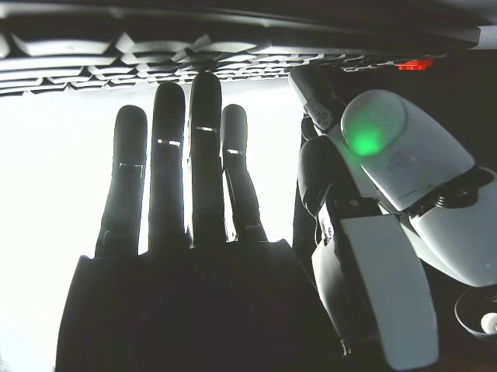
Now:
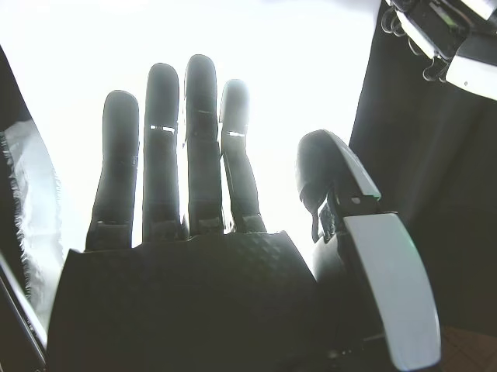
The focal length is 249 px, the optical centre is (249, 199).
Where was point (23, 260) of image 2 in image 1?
out of view
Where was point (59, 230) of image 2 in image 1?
out of view
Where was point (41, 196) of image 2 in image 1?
out of view
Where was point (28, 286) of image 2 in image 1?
out of view
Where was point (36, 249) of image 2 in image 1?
out of view
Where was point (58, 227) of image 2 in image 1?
out of view
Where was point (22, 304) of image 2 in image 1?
out of view
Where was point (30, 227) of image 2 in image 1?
out of view
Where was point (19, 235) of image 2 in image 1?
out of view
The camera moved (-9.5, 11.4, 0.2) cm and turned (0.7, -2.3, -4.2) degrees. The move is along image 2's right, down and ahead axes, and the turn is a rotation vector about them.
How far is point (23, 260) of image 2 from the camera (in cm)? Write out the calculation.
Match in image 1: out of view, so can't triangulate
Depth by eye ≈ 29.4 cm
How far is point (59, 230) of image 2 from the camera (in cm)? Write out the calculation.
Match in image 1: out of view, so can't triangulate
Depth by eye ≈ 31.7 cm
